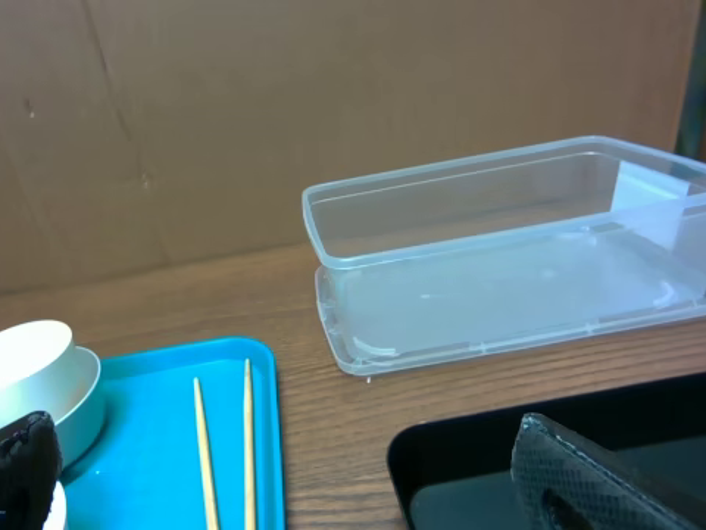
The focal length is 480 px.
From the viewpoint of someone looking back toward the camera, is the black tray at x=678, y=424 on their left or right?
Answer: left
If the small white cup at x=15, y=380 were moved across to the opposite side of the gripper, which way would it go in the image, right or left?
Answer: right
